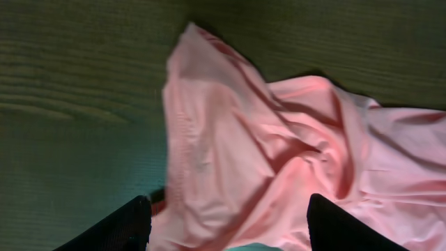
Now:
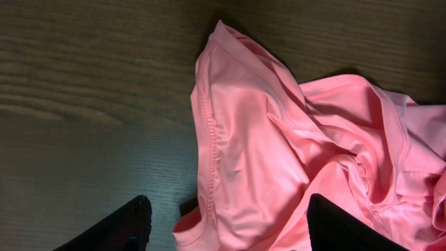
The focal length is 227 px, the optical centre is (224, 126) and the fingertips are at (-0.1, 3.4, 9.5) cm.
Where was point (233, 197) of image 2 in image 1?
[201, 188]
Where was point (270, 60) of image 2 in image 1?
[236, 59]
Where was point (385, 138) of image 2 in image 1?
[347, 137]
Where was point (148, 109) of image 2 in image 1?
[151, 108]
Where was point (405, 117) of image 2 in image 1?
[367, 118]
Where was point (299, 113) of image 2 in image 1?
[265, 109]
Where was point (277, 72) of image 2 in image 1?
[243, 70]
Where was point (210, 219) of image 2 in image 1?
[177, 208]
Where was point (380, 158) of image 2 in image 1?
[344, 156]
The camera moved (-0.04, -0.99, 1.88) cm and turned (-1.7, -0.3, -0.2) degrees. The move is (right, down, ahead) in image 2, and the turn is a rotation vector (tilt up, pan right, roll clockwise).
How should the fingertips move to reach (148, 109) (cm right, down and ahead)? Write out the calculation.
In image 1: (151, 108)
Lens distortion: small
Without the rotation = (151, 108) rotated by (1.7, 0.3, 0.2) degrees = (152, 101)
Shift in y = 101 − 109 = -8 px, too small to triangulate
Estimated depth ≈ 24.9 cm
Right of the camera = (x − centre x) × depth / focal length = (148 − 224) × 24.9 / 227 = -8.3 cm
Down from the camera = (y − centre y) × depth / focal length = (109 − 126) × 24.9 / 227 = -1.9 cm
From the fingertips = (right, down, depth) − fingertips = (-8.3, -1.9, 24.9) − (-0.1, 3.4, 9.5) = (-8.2, -5.3, 15.4) cm
Between the fingers? no
